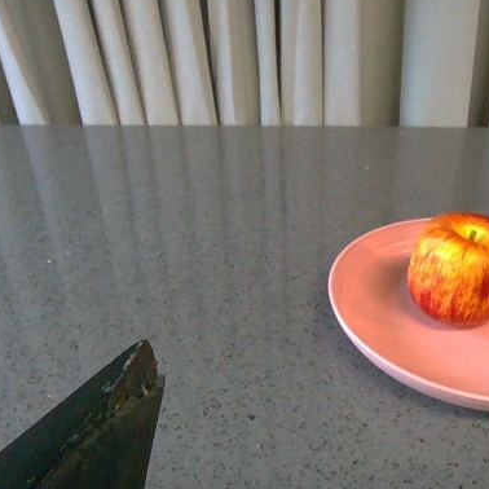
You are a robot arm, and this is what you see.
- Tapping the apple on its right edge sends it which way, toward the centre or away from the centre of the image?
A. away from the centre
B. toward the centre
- B
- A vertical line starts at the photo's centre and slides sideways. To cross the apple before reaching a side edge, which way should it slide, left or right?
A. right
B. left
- A
